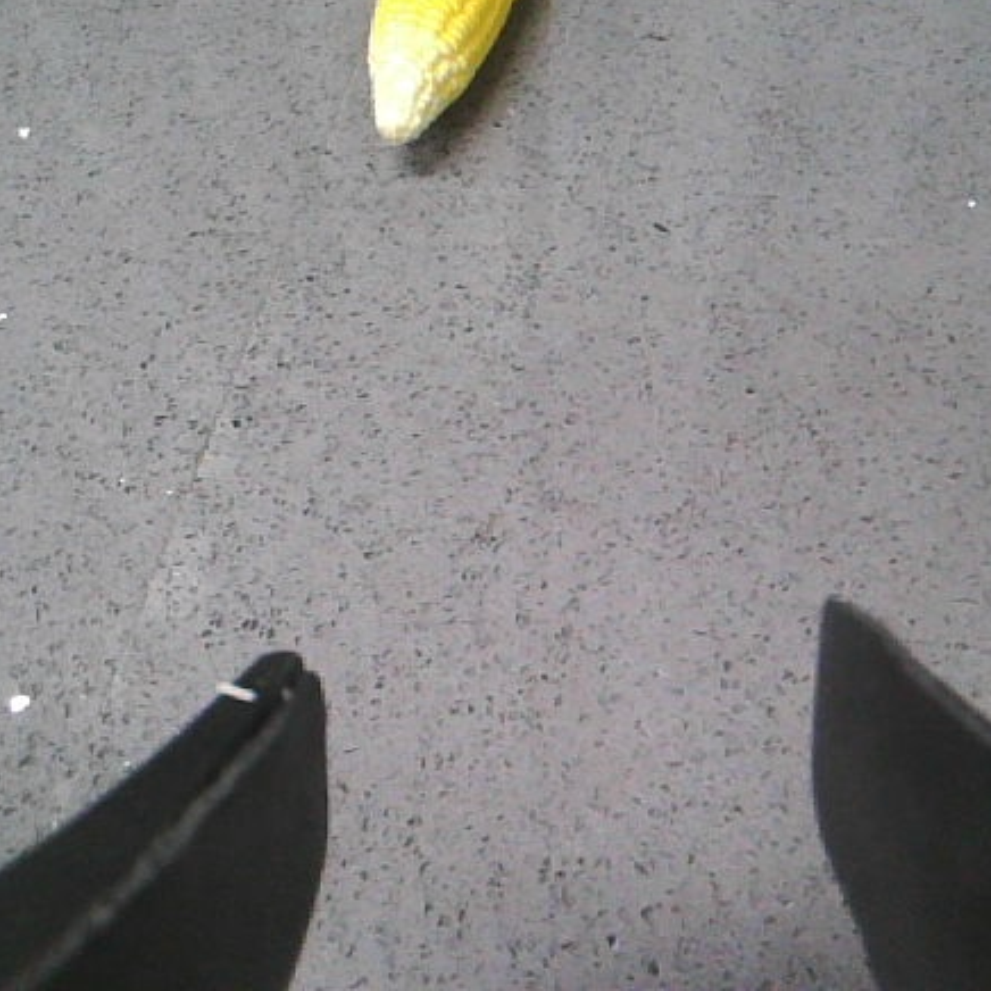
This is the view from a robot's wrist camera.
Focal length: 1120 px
Is the corn seen at column 451, row 3 left or right of the gripper, and by how much (mm)?
Left 41mm.
Tell me how far into the scene the corn seen at column 451, row 3 sits, measured from the camera. I need it in mm.
388mm.
Self-check: in my camera frame, up or down to aim at the corn seen at column 451, row 3?
Up.
